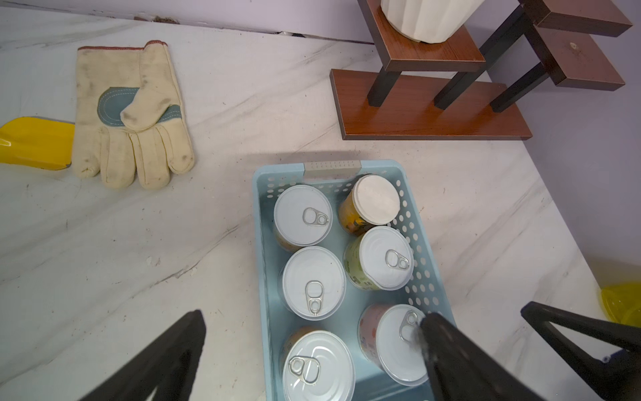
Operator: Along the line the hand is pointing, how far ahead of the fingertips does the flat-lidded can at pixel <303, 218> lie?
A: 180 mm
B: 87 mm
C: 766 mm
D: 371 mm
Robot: A
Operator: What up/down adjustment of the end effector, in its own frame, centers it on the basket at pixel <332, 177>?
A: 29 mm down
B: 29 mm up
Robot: A
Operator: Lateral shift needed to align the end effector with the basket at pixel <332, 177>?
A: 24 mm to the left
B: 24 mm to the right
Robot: B
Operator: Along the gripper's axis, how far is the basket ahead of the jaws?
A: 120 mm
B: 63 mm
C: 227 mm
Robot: C
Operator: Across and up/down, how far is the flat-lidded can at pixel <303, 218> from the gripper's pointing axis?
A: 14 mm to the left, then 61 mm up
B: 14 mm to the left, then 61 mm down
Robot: B
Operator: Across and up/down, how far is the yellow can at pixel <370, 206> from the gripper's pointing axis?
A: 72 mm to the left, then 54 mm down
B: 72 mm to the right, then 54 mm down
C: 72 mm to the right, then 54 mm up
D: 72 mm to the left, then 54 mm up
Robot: B
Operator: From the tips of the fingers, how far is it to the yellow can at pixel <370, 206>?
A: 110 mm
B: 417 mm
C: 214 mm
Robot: C
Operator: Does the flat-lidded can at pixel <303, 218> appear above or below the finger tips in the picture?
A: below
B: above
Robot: B
